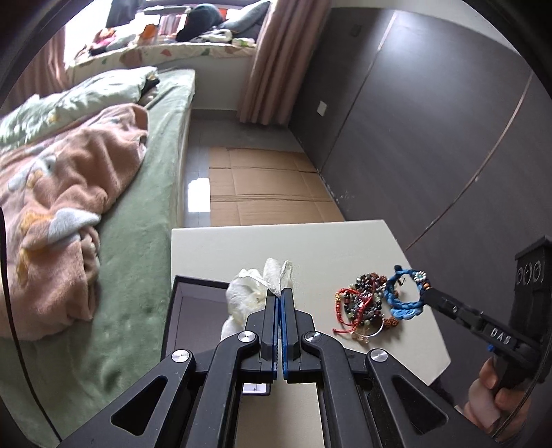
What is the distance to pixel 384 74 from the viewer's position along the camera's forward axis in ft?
2.19

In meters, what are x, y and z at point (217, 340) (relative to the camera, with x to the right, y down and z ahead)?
(-0.070, 0.118, 0.221)

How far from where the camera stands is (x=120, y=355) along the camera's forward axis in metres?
0.17

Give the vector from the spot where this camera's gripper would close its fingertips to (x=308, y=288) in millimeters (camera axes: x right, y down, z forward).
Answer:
(46, 37, 174)

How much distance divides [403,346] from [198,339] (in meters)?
0.31

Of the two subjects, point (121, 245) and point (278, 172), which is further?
point (278, 172)

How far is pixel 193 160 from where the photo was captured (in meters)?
1.10

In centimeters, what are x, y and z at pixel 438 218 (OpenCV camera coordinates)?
(57.1, -7.5, 59.3)

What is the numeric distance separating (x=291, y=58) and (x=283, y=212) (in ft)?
3.77

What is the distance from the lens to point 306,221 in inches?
40.42

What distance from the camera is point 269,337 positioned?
8.3 centimetres

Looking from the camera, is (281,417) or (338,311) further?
(338,311)

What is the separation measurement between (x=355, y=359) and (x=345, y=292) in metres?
0.26

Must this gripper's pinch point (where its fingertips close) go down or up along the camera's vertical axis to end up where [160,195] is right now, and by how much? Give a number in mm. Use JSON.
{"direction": "up", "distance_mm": 114}

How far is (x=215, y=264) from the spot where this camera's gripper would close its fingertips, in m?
0.18

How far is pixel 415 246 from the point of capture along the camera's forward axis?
0.70 m

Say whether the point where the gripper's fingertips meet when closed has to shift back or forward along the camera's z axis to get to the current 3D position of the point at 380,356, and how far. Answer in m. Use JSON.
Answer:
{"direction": "back", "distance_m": 0.067}

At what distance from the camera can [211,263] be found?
28.6cm

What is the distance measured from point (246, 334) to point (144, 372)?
0.662ft

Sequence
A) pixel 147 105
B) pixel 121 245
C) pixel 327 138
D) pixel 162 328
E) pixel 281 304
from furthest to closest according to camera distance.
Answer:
pixel 327 138 > pixel 147 105 > pixel 121 245 > pixel 162 328 > pixel 281 304

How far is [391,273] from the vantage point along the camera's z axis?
1.190ft

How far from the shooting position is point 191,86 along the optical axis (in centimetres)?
78.9

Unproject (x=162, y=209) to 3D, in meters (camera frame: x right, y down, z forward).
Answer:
(-0.195, -0.052, 0.322)

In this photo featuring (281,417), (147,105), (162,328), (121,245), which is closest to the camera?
(281,417)

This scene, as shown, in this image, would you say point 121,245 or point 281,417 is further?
point 121,245

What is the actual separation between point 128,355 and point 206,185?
0.94 m

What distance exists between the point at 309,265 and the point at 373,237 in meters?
0.17
